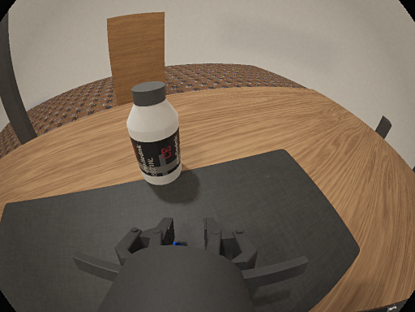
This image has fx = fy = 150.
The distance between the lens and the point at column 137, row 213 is 13.8 centimeters.
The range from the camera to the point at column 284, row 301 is 7.8 centimeters.
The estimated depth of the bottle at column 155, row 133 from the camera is 12.2 centimeters.
